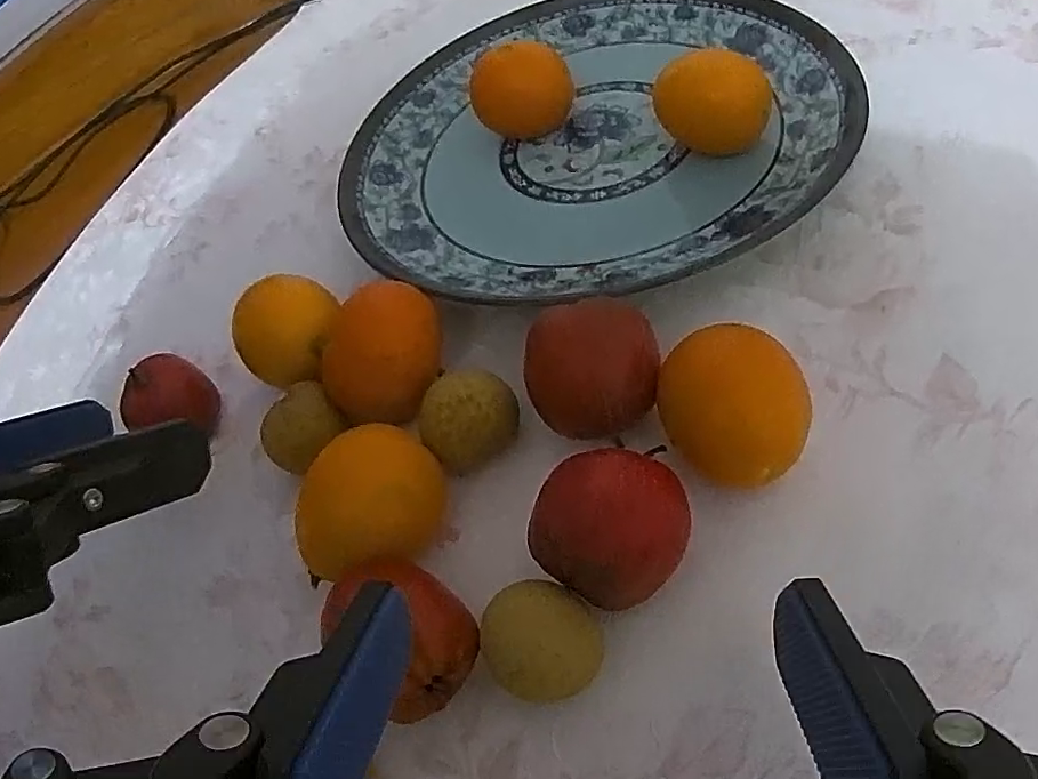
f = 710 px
Poking the small yellow fruit @ 299,423 so it drifts toward the red apple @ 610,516: right or left side, as the camera sees it? left
Listing them right to left as the camera sees them, which should I name first, the small yellow fruit @ 299,423 or the red apple? the red apple
Suppose the wrist-camera picture is spun 180 degrees. Of the small yellow-green fruit @ 540,640 or the red apple, which ends up closer to the image's top? the small yellow-green fruit
